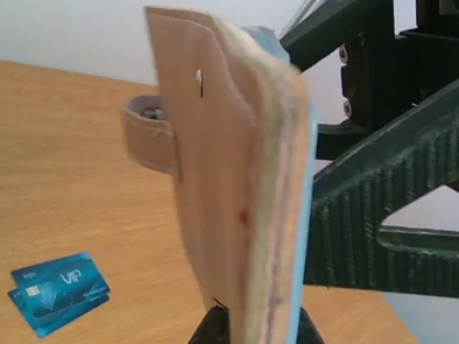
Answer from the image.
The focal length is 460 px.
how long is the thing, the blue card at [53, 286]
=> 8.1 cm
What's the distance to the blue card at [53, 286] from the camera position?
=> 44.2 cm
